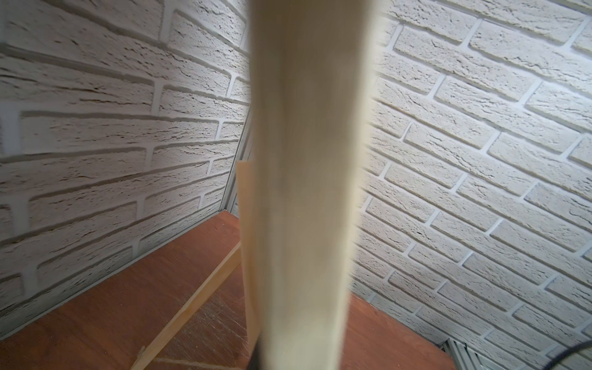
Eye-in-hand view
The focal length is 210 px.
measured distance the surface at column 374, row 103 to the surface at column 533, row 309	23.3 inches
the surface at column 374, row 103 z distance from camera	18.6 inches
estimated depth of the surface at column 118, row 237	13.8 inches
